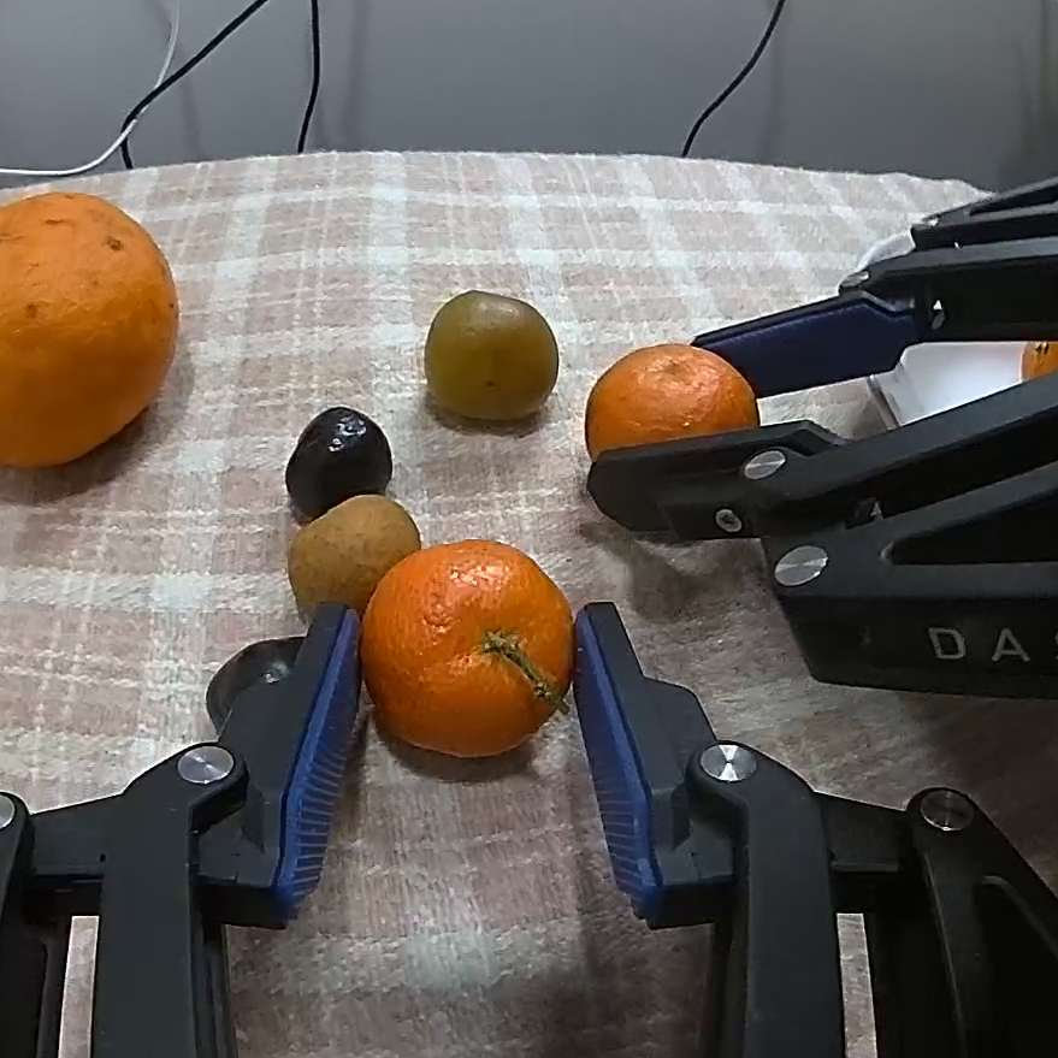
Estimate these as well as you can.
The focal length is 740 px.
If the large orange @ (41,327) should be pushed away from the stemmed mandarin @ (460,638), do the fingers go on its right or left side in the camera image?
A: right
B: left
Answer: A
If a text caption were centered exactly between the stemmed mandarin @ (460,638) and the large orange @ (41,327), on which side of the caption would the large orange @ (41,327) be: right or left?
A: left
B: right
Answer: A
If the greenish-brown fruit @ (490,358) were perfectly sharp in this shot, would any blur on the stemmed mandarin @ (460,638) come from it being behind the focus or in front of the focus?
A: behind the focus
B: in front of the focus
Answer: B
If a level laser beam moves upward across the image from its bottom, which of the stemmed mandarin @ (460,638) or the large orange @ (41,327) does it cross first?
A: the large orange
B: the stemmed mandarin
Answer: B
